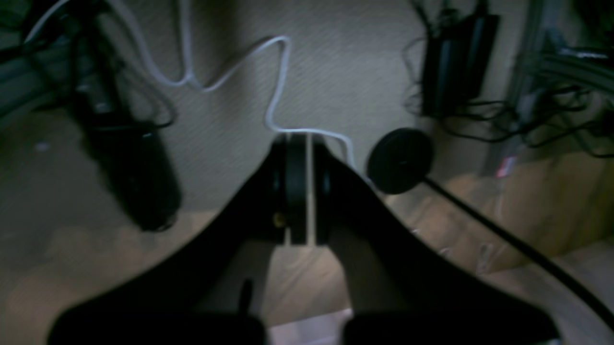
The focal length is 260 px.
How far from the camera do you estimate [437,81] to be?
2.193 feet

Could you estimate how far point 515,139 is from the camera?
0.838 m

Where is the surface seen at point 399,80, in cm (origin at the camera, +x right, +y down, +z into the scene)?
(22.6, -22.7, 64.5)

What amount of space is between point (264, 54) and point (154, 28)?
200mm

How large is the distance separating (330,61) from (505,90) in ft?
1.785

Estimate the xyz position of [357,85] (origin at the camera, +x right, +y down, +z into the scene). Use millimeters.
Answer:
(117, -207, 619)

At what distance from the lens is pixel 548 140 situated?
2.916 feet

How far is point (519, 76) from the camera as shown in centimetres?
73.3

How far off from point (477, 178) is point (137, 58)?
985 mm

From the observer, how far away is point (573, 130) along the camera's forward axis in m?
0.904

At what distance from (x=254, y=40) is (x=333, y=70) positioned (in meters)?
0.179

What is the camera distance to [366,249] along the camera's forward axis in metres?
0.066

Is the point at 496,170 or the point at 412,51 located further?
the point at 496,170

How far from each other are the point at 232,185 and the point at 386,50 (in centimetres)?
48.3

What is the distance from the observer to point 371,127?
679 millimetres

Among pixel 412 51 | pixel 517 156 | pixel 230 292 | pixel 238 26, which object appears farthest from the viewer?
pixel 517 156

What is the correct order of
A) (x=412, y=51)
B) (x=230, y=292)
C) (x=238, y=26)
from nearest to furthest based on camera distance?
(x=230, y=292)
(x=238, y=26)
(x=412, y=51)

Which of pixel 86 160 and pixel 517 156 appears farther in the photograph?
pixel 517 156

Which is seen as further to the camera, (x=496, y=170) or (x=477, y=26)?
(x=496, y=170)

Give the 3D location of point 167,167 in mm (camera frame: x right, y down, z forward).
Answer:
(-306, -11, 571)

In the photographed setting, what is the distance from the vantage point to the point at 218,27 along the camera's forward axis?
0.495 metres

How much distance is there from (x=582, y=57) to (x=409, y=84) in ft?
1.562

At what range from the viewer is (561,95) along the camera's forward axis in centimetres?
80.2
